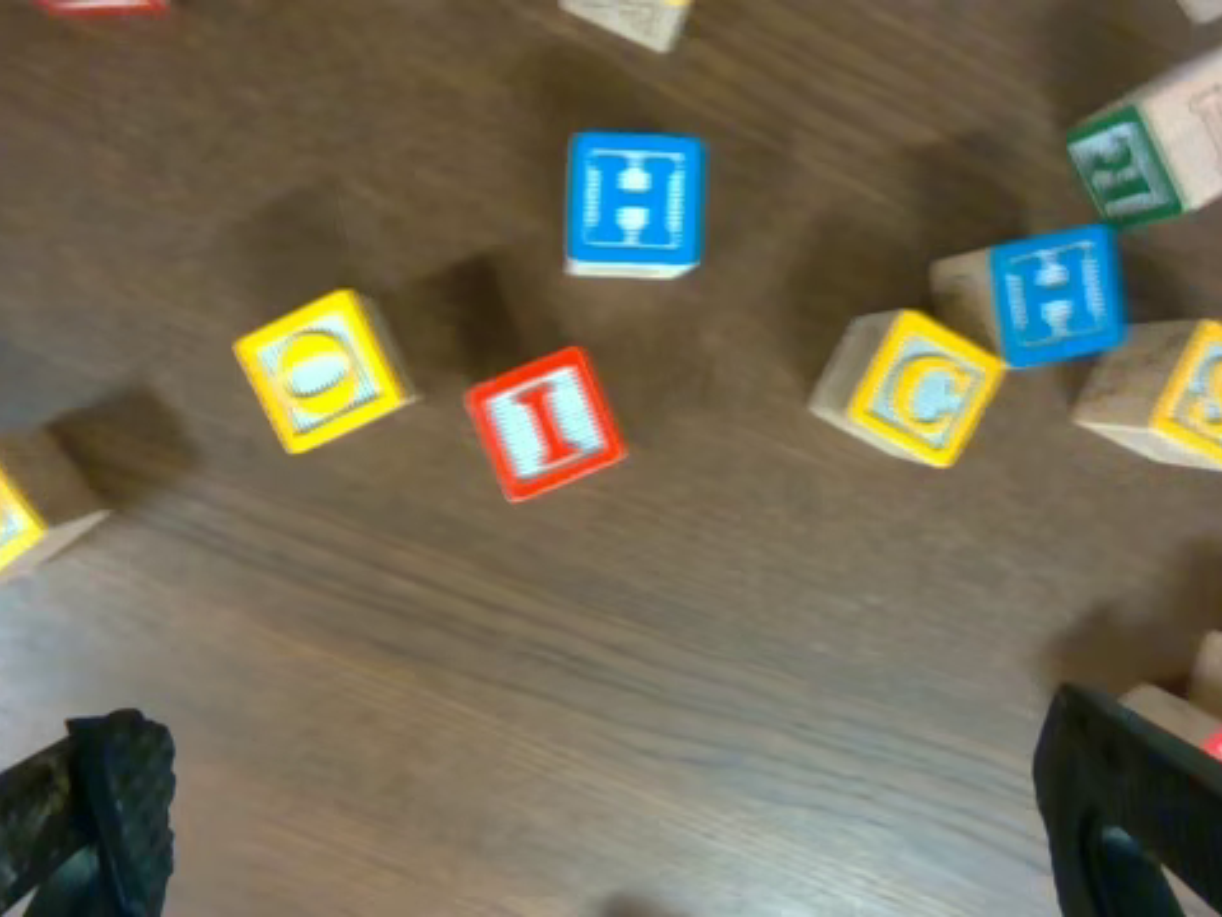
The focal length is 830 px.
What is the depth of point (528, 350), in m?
0.23
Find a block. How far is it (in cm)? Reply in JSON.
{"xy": [910, 380], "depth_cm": 20.2}
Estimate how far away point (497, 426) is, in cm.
20.0
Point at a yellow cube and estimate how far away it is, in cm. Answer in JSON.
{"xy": [319, 357], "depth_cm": 19.7}
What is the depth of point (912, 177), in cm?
22.8
